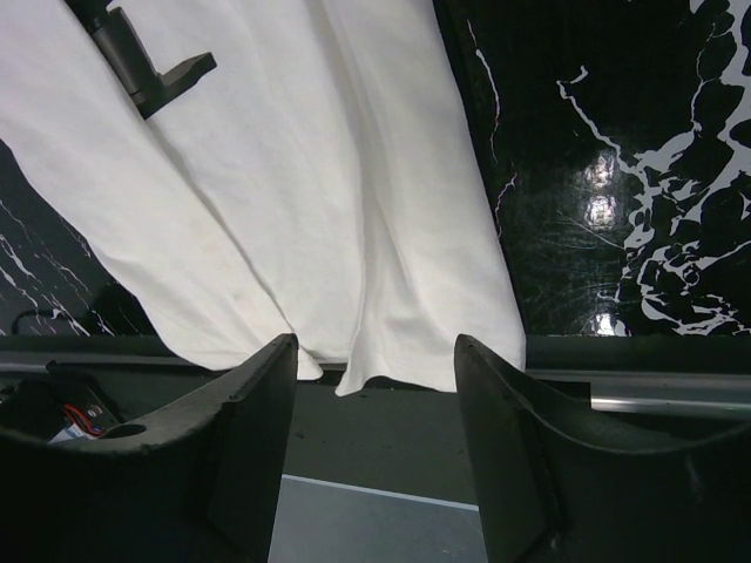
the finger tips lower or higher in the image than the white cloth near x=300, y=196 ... lower
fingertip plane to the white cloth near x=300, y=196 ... 10.4 cm
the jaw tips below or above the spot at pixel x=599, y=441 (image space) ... above
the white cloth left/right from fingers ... left: 3.8 cm
